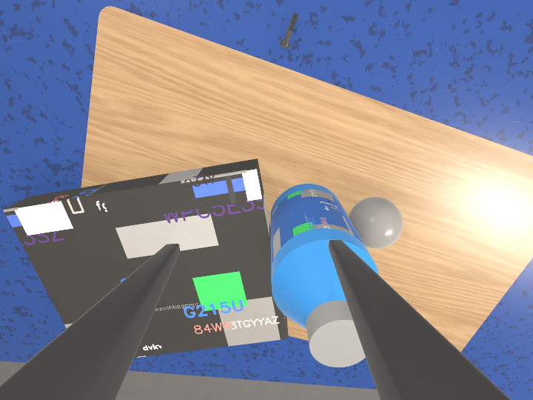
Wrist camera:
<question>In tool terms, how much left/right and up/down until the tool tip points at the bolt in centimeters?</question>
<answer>2.2 cm to the right, then 9.5 cm up</answer>
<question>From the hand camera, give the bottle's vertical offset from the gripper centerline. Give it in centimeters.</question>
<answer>3.1 cm down</answer>
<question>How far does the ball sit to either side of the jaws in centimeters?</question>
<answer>9.0 cm to the right</answer>
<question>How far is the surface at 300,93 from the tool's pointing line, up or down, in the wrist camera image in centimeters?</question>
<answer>5.5 cm up</answer>
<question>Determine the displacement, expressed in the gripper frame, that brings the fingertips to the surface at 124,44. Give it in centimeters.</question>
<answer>9.8 cm to the left, then 8.9 cm up, then 13.9 cm forward</answer>
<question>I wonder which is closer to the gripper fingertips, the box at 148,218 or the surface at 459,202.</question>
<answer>the box</answer>
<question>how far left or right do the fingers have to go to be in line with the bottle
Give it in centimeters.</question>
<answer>3.1 cm to the right</answer>
